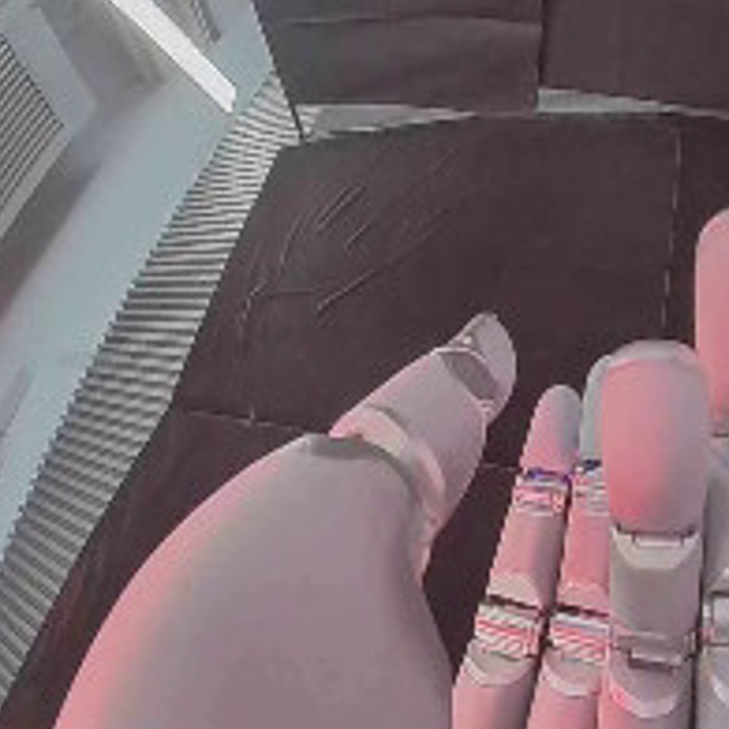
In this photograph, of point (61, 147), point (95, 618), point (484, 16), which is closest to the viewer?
point (95, 618)

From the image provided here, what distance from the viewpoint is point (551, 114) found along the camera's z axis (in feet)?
3.944

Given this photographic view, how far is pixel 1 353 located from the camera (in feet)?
5.847

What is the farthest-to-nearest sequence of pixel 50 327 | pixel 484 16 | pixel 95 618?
pixel 50 327, pixel 484 16, pixel 95 618

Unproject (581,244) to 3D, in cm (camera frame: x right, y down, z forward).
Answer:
(41.5, -20.1, 94.4)

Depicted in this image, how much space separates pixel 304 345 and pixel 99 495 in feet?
2.038

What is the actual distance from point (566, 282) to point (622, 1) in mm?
557

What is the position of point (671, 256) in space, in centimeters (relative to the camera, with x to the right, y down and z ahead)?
(56.1, -18.6, 85.0)

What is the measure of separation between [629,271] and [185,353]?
107.4 centimetres

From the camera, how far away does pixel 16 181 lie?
191.5 centimetres

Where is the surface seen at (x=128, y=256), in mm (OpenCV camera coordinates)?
(-851, -342, 1774)

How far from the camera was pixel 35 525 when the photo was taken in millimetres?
1234

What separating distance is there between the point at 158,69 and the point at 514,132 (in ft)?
6.940

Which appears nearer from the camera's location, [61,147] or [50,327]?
[50,327]

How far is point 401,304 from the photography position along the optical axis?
3.445ft

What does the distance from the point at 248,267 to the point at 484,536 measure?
0.905 m

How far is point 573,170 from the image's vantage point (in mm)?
1061

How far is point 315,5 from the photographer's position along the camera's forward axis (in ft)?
4.254

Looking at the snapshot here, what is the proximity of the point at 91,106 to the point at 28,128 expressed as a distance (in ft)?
1.201

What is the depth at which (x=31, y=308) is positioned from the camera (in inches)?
73.40

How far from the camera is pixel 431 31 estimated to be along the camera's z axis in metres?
1.216

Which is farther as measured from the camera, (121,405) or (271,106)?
(271,106)

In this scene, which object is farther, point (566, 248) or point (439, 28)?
point (439, 28)
